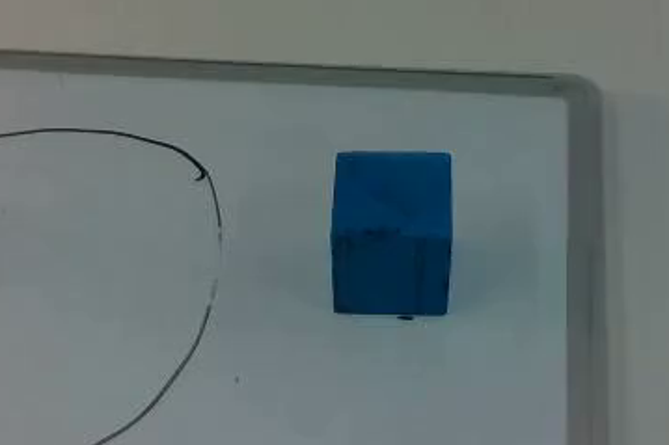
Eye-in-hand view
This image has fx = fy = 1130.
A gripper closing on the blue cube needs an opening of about 4.9 centimetres.
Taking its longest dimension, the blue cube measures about 7.0 centimetres.
